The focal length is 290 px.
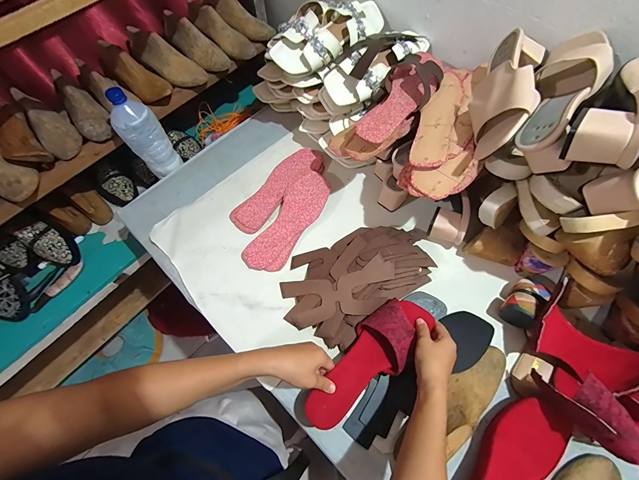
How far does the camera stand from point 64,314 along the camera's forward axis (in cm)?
70.9

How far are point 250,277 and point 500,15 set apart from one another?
65.7cm

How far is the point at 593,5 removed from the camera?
426 mm

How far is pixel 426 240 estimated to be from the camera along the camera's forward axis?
22.99 inches

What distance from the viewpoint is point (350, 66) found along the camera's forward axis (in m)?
0.548

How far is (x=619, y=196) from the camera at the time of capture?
35.7 cm

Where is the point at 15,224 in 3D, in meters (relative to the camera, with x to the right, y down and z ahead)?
(-0.746, -0.038, 0.707)

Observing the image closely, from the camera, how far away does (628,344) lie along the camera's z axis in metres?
0.472

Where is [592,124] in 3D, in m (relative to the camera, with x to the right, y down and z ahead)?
(0.304, -0.129, 0.321)

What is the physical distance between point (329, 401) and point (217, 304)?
263 mm

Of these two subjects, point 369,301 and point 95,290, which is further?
point 95,290

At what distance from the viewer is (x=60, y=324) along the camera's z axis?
0.711 metres

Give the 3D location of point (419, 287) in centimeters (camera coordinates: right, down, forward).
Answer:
(18.9, 9.0, 54.5)

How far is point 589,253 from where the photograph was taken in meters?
0.407

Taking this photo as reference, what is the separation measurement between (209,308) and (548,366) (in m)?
0.596

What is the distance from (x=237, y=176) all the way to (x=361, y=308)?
421 mm

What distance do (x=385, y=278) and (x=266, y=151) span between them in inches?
16.74

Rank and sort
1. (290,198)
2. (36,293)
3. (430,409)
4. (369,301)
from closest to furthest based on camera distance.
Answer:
(430,409), (369,301), (290,198), (36,293)

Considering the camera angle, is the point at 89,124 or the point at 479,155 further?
the point at 89,124

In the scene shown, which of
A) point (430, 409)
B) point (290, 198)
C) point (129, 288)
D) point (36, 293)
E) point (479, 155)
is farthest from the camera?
point (129, 288)

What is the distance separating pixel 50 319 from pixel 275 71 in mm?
806

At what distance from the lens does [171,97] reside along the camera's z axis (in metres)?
0.717

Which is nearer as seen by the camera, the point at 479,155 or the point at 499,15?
the point at 479,155
